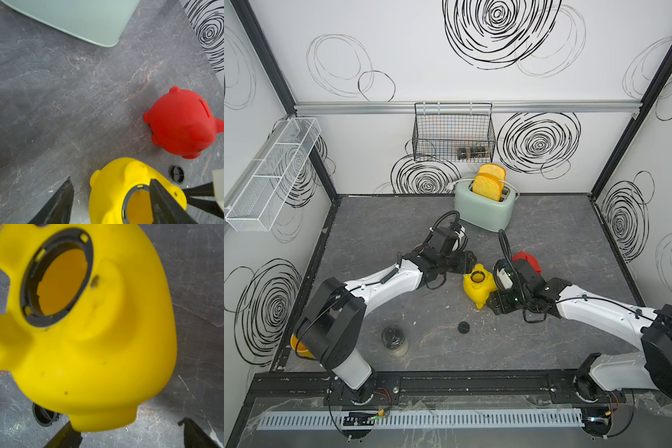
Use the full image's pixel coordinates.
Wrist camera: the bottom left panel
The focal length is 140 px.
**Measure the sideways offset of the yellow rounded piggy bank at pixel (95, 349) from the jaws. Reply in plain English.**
The left/right displacement of the yellow rounded piggy bank at pixel (95, 349) relative to the tool tip is 1.2 cm left.

